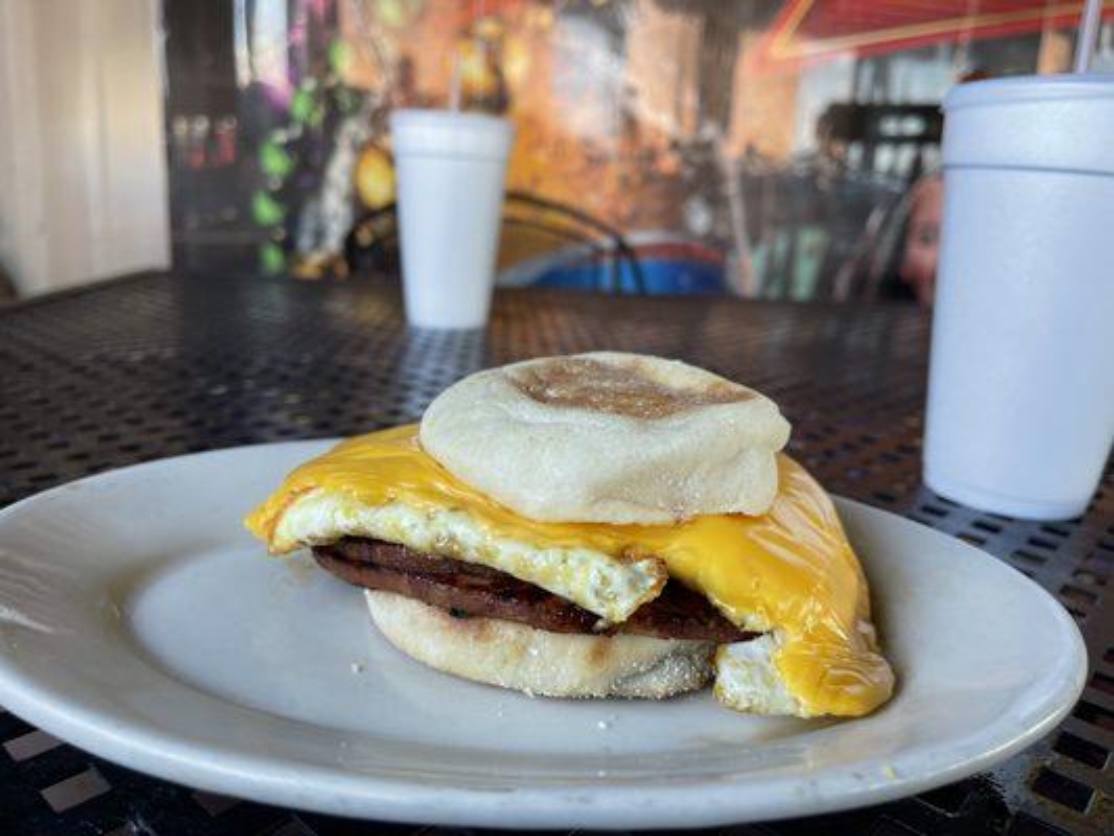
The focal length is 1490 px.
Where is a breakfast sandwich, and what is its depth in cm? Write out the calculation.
Location: (598, 542)
Edge pixels: (291, 479), (868, 598)
Span in pixels = √((868 − 291)² + (598 − 479)²) = 589 px
Physical span ≈ 15.3 cm
Distance = focal length × physical span ÷ span in pixels = 1490 × 15.3 ÷ 589 = 38.7 cm
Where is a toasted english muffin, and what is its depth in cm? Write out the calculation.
Location: (609, 439)
Edge pixels: (421, 431), (780, 448)
Span in pixels = √((780 − 421)² + (448 − 431)²) = 359 px
Physical span ≈ 9.5 cm
Distance = focal length × physical span ÷ span in pixels = 1490 × 9.5 ÷ 359 = 39.4 cm
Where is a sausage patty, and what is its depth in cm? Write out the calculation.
Location: (515, 592)
Edge pixels: (314, 554), (753, 634)
Span in pixels = √((753 − 314)² + (634 − 554)²) = 446 px
Physical span ≈ 11.5 cm
Distance = focal length × physical span ÷ span in pixels = 1490 × 11.5 ÷ 446 = 38.4 cm
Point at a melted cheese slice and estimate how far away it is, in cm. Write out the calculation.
Location: (703, 556)
Edge pixels: (295, 475), (866, 619)
Span in pixels = √((866 − 295)² + (619 − 475)²) = 589 px
Physical span ≈ 15.0 cm
Distance = focal length × physical span ÷ span in pixels = 1490 × 15.0 ÷ 589 = 37.9 cm
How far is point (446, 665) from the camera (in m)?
0.391
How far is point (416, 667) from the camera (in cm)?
39.3
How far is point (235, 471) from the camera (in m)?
0.485
